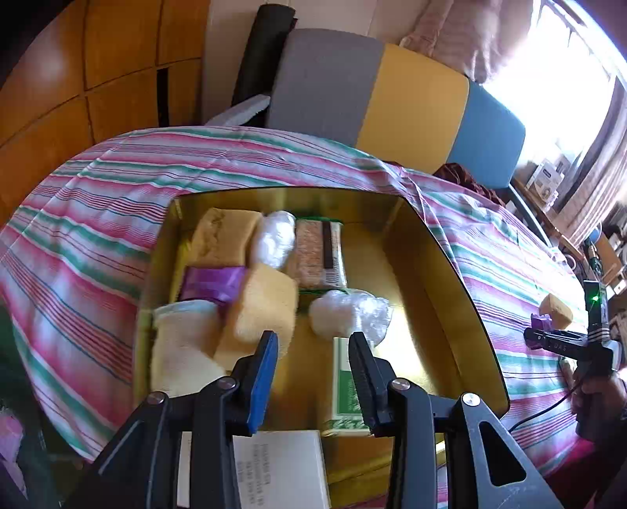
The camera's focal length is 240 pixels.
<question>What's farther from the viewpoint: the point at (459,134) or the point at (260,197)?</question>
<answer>The farther one is the point at (459,134).</answer>
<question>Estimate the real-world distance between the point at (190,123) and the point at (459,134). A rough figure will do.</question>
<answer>About 128 cm.</answer>
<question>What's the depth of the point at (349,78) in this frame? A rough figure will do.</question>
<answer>Looks like 67 cm.</answer>
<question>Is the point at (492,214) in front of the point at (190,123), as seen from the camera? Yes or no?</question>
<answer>Yes</answer>
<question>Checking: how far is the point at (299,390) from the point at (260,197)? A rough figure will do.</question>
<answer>It's about 19 cm.</answer>
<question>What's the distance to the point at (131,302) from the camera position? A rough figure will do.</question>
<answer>19 cm, roughly.</answer>
